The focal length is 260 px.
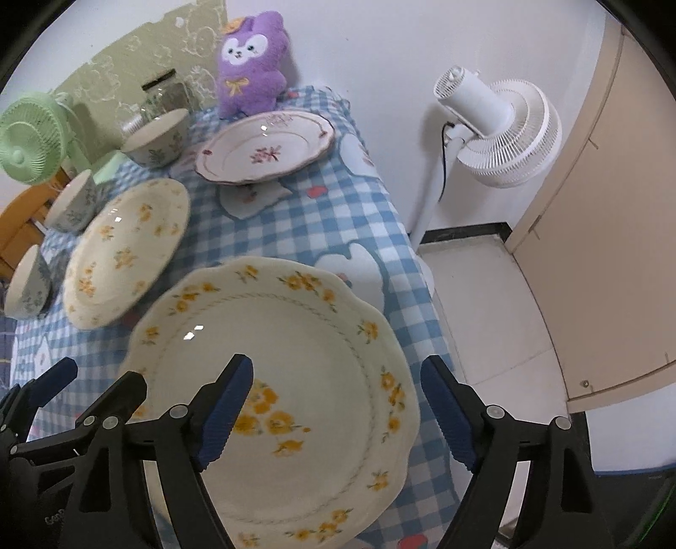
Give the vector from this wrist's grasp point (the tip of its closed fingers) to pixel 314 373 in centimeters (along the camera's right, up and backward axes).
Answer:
(-1.6, -2.1, -4.3)

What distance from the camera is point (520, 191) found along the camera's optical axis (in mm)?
854

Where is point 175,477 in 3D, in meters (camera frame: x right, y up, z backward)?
(-0.041, -0.048, -0.044)

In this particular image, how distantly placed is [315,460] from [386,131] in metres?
0.705

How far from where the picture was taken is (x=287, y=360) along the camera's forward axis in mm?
178

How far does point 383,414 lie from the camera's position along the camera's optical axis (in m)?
0.145

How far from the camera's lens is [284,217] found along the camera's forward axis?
0.249m

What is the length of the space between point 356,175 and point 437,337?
19.3 centimetres

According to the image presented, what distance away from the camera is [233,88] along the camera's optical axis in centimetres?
32.1

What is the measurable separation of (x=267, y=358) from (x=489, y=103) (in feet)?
1.826

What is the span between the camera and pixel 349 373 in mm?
166

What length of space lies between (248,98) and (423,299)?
1.394 ft

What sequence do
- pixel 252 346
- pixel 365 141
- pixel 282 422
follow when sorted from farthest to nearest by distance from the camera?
1. pixel 365 141
2. pixel 252 346
3. pixel 282 422

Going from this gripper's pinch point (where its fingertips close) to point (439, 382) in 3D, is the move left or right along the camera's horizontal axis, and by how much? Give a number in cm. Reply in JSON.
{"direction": "right", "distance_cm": 4.0}

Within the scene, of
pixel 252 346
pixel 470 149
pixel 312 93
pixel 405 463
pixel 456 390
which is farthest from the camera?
pixel 470 149

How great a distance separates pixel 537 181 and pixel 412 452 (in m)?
1.127

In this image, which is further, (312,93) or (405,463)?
(312,93)

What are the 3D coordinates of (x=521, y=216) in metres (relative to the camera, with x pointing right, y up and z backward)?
(0.852, 0.338, -0.942)

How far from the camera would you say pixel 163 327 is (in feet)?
0.562

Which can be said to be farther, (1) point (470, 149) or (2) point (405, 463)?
(1) point (470, 149)

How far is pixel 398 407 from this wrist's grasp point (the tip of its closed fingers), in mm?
50

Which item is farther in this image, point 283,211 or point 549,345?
point 549,345

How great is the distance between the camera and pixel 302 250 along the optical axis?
22.8cm

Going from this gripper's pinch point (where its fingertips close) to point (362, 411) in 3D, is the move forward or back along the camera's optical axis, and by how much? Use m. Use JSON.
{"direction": "forward", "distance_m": 0.025}

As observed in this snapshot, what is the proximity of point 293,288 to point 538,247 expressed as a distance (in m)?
1.176

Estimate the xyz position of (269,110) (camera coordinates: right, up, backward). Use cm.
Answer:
(-11.8, 31.7, -36.8)

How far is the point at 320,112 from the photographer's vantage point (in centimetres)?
34.0
